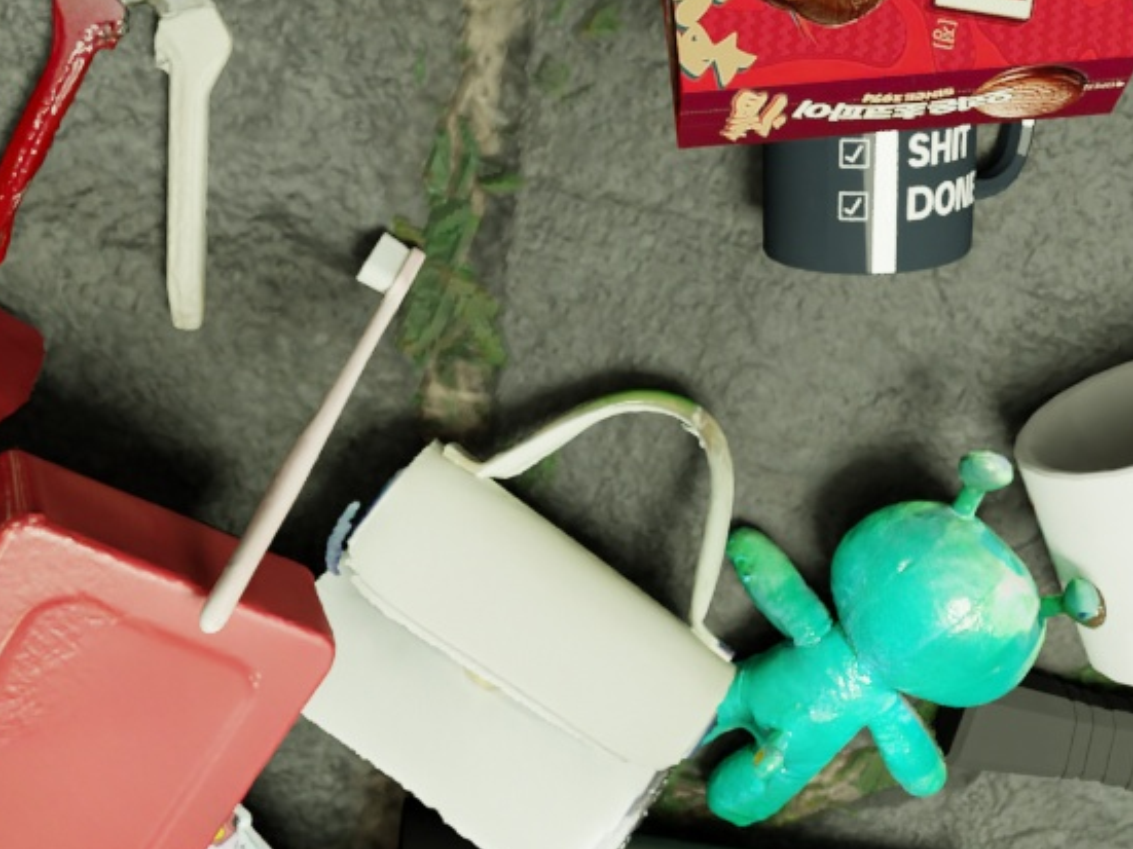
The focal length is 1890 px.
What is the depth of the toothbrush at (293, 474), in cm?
62.5
